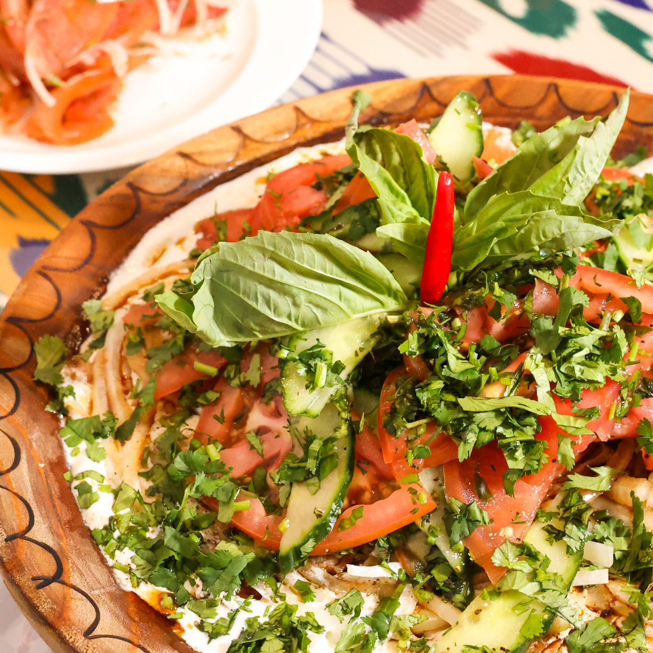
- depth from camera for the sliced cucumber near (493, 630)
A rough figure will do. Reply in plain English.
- The camera is 48 centimetres from the sliced cucumber near (493, 630).
